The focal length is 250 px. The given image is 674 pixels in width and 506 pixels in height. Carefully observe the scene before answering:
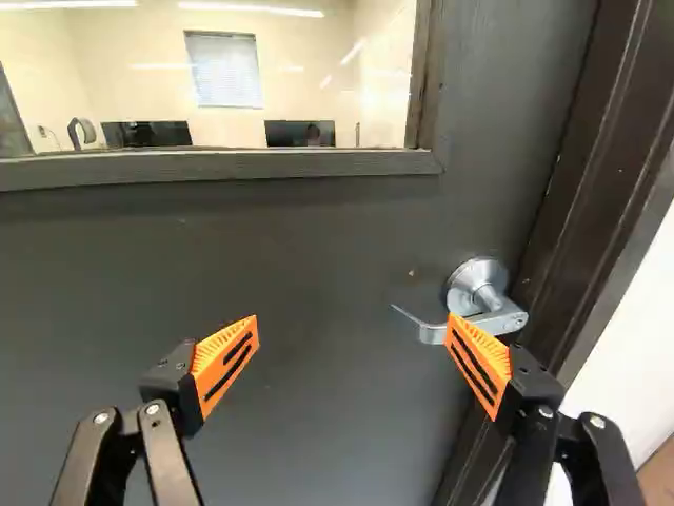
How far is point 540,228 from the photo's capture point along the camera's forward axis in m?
0.294

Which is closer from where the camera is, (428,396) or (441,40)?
(441,40)

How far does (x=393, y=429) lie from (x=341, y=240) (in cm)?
36.6

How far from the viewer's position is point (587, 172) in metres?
0.244

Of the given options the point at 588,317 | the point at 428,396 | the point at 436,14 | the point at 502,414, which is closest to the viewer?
the point at 502,414

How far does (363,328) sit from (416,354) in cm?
10.3

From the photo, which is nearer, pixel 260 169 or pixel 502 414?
pixel 502 414

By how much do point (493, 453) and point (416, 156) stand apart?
49.7cm

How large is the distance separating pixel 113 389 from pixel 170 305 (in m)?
0.134

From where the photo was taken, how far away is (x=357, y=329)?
0.314 meters

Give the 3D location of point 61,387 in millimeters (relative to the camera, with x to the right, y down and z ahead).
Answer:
(-304, 133, 259)

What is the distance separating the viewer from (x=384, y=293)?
299 millimetres

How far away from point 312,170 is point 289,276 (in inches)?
4.29

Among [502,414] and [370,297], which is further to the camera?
[370,297]

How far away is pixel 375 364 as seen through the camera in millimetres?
349

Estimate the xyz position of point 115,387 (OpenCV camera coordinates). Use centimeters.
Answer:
(-25.5, 13.8, 27.4)

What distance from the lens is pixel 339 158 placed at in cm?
21.4

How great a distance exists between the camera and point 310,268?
0.263m

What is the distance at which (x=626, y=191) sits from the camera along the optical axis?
0.220 metres

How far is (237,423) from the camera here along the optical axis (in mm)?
340

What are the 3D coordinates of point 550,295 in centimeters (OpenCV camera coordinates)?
(24.2, 3.9, 29.6)

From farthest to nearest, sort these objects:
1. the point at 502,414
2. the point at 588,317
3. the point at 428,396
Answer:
the point at 428,396, the point at 588,317, the point at 502,414

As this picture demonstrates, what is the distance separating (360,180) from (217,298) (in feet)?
0.603
